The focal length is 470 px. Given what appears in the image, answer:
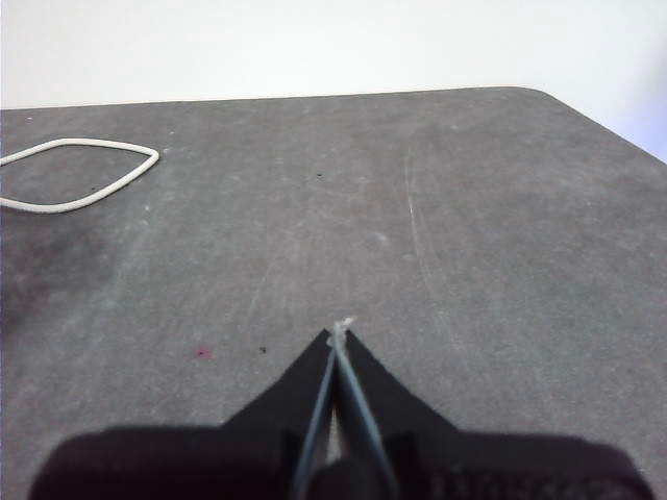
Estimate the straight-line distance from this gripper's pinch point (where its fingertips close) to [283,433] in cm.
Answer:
7.5

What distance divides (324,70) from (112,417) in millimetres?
589

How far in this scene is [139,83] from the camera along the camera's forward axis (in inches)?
27.21

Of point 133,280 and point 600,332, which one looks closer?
point 600,332

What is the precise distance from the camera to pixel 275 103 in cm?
70.9

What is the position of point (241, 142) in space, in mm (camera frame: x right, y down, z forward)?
(-123, -130, 576)

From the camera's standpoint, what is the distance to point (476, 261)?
0.362 metres

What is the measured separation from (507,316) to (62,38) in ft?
2.237

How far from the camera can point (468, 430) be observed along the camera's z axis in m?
0.239

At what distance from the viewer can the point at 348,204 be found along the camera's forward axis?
0.442 meters

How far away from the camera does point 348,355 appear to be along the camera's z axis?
0.111m

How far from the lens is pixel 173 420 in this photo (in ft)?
0.807

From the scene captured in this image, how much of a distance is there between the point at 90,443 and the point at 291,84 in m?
0.715

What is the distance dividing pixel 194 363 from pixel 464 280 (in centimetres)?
19.3

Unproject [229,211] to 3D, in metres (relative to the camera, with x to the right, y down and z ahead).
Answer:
(-0.102, -0.033, 0.429)

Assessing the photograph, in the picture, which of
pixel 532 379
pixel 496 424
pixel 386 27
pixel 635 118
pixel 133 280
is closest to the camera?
pixel 496 424

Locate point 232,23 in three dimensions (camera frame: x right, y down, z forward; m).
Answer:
(-0.152, -0.314, 0.657)

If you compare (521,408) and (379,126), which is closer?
(521,408)

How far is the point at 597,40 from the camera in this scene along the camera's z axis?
0.712 metres

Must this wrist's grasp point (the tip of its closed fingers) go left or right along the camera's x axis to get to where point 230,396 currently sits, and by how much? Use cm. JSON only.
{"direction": "left", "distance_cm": 6.1}

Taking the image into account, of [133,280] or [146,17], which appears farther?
[146,17]

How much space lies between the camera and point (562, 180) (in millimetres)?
477

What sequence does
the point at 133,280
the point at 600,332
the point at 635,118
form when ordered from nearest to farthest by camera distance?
the point at 600,332 → the point at 133,280 → the point at 635,118

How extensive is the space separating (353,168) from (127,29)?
39.8 cm

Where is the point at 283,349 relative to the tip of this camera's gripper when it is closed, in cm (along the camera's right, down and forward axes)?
(-3.5, 3.6, 15.4)

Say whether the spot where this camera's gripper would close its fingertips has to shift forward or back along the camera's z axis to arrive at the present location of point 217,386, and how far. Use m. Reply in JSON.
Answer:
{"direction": "forward", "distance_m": 0.131}

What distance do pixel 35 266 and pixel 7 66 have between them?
1.526 feet
